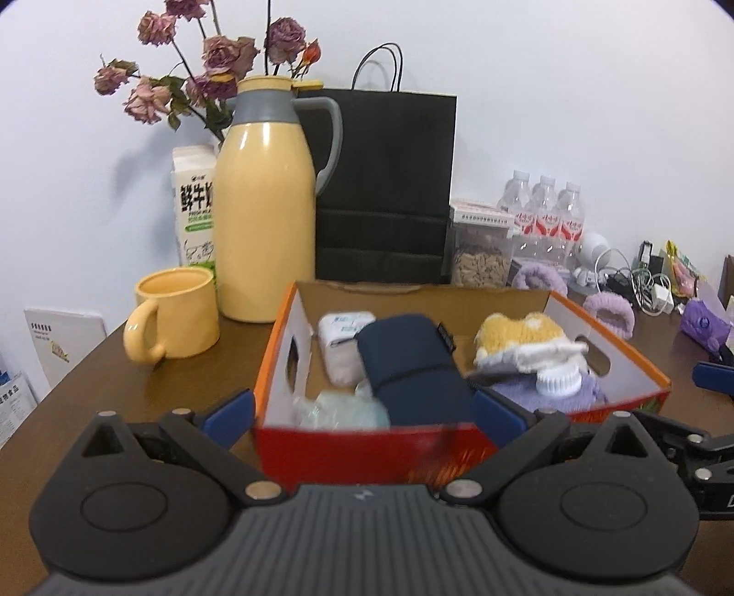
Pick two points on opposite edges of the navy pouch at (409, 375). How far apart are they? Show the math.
True span ≈ 6.5 cm
Edges: (371, 389), (454, 360)
Apparent span = √((454 - 371)² + (389 - 360)²) = 88 px
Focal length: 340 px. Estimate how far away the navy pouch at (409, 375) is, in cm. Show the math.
Depth = focal length · true span / apparent span = 340 · 6.5 / 88 = 25.1 cm
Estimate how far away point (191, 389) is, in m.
0.291
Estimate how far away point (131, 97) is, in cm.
32.6
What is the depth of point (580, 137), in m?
0.555
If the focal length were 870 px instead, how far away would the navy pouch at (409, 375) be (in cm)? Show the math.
Depth = focal length · true span / apparent span = 870 · 6.5 / 88 = 64.3 cm
